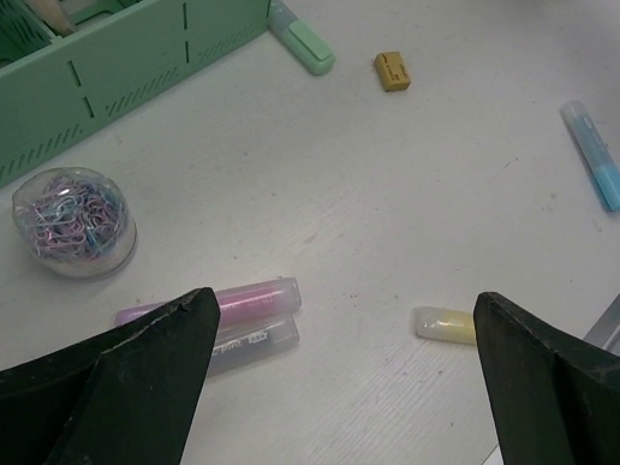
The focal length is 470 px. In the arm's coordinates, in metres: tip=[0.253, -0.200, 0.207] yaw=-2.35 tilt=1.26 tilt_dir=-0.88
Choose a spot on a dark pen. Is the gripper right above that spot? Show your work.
Dark pen: at (244, 343)
Going straight down, the gripper lands at: (269, 367)
Offset right in the image ≈ -0.018 m
Offset up in the image ≈ 0.013 m
Image right, in the arm's axes = (cos(yaw), sin(yaw)) = (cos(-2.35), sin(-2.35)) = (-0.703, -0.711)
Image up, in the arm's axes = (-sin(yaw), cos(yaw)) = (0.711, -0.703)
Move = offset right × image right + offset up × image up = -0.018 × (-0.703, -0.711) + 0.013 × (0.711, -0.703) = (0.022, 0.004) m
New position = tip + move = (0.253, -0.200) + (0.022, 0.004) = (0.275, -0.196) m
Distance to move = √(0.022² + 0.004²) = 0.022 m
Lined up (within 0.02 m)? 0.022 ≥ 0.02, so no
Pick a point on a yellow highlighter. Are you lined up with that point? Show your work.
Yellow highlighter: at (446, 325)
Going straight down, the gripper lands at: (269, 367)
Offset right in the image ≈ 0.128 m
Offset up in the image ≈ 0.035 m
Image right, in the arm's axes = (cos(yaw), sin(yaw)) = (cos(-2.35), sin(-2.35)) = (-0.703, -0.711)
Image up, in the arm's axes = (-sin(yaw), cos(yaw)) = (0.711, -0.703)
Move = offset right × image right + offset up × image up = 0.128 × (-0.703, -0.711) + 0.035 × (0.711, -0.703) = (-0.065, -0.116) m
New position = tip + move = (0.253, -0.200) + (-0.065, -0.116) = (0.188, -0.316) m
Distance to move = √((-0.065)² + (-0.116)²) = 0.133 m
Lined up (within 0.02 m)? 0.133 ≥ 0.02, so no
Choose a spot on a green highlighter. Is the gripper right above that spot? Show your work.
Green highlighter: at (300, 42)
Going straight down, the gripper lands at: (269, 367)
Offset right in the image ≈ 0.003 m
Offset up in the image ≈ 0.259 m
Image right, in the arm's axes = (cos(yaw), sin(yaw)) = (cos(-2.35), sin(-2.35)) = (-0.703, -0.711)
Image up, in the arm's axes = (-sin(yaw), cos(yaw)) = (0.711, -0.703)
Move = offset right × image right + offset up × image up = 0.003 × (-0.703, -0.711) + 0.259 × (0.711, -0.703) = (0.182, -0.184) m
New position = tip + move = (0.253, -0.200) + (0.182, -0.184) = (0.435, -0.384) m
Distance to move = √(0.182² + (-0.184)²) = 0.259 m
Lined up (within 0.02 m)? 0.259 ≥ 0.02, so no
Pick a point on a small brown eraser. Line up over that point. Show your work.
Small brown eraser: at (394, 71)
Going straight down, the gripper lands at: (269, 367)
Offset right in the image ≈ 0.086 m
Offset up in the image ≈ 0.253 m
Image right, in the arm's axes = (cos(yaw), sin(yaw)) = (cos(-2.35), sin(-2.35)) = (-0.703, -0.711)
Image up, in the arm's axes = (-sin(yaw), cos(yaw)) = (0.711, -0.703)
Move = offset right × image right + offset up × image up = 0.086 × (-0.703, -0.711) + 0.253 × (0.711, -0.703) = (0.119, -0.239) m
New position = tip + move = (0.253, -0.200) + (0.119, -0.239) = (0.372, -0.439) m
Distance to move = √(0.119² + (-0.239)²) = 0.267 m
Lined up before moving (within 0.02 m)? 0.267 ≥ 0.02, so no
